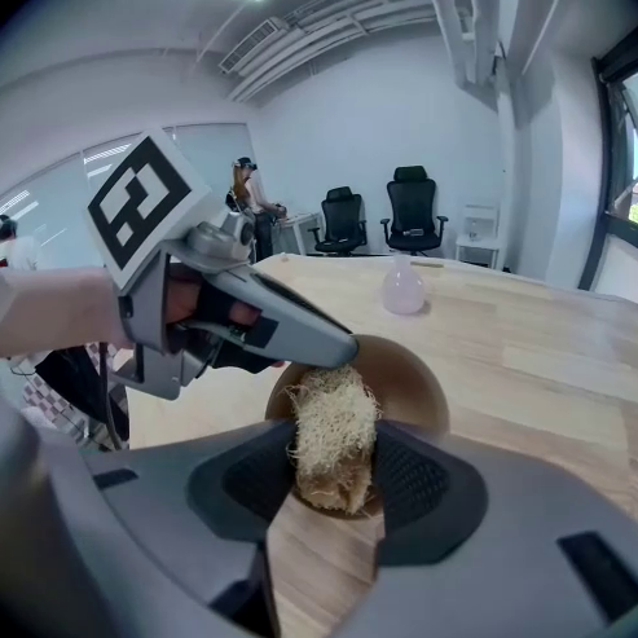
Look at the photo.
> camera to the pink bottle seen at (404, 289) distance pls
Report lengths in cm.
31.2 centimeters
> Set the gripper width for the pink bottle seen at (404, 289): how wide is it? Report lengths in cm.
6.8 centimeters
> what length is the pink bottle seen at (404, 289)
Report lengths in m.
0.101 meters
